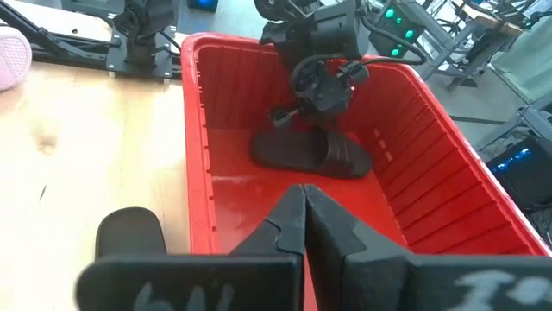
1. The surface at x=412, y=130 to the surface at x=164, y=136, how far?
It's about 0.478 metres.
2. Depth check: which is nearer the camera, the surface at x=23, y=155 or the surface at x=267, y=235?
The surface at x=267, y=235 sits closer.
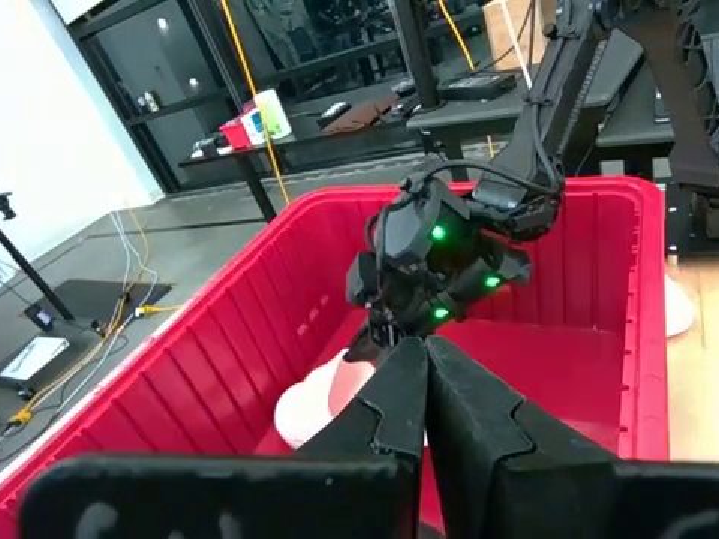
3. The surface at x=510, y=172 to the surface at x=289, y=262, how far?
It's about 0.333 metres.
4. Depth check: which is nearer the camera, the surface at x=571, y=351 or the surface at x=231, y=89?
The surface at x=571, y=351 sits closer.
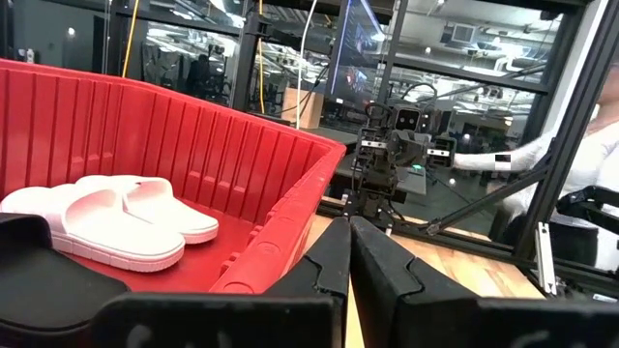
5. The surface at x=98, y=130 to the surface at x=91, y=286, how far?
It's about 0.350 metres.
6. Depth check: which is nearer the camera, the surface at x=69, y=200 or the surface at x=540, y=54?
The surface at x=69, y=200 sits closer.
